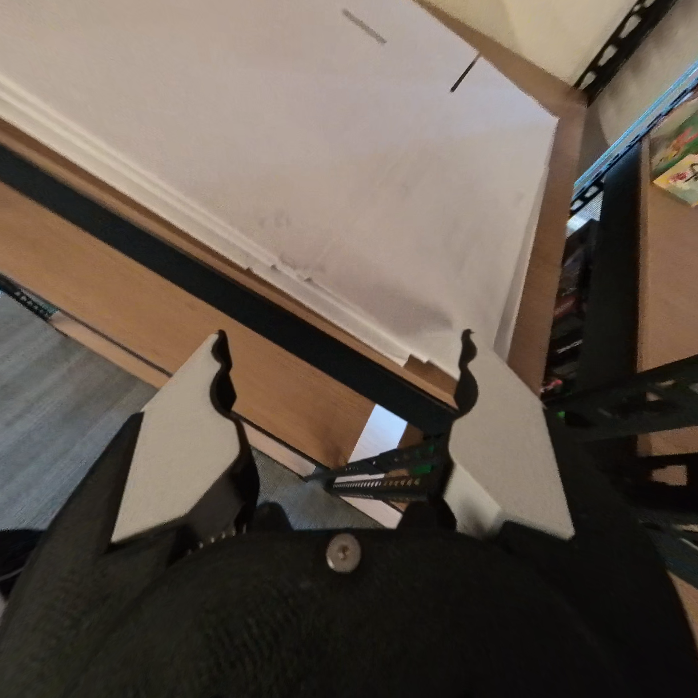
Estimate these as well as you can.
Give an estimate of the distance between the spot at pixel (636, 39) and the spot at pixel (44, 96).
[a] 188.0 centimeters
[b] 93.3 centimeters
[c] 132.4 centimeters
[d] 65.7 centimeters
d

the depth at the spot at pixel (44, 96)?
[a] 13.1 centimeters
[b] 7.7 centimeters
a

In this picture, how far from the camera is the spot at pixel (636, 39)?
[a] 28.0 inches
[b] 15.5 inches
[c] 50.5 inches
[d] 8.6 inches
b

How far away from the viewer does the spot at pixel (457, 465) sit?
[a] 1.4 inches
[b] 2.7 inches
b

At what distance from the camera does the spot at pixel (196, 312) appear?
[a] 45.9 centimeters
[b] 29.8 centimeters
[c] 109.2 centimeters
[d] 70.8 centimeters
d

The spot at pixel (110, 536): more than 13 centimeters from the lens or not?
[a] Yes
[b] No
b

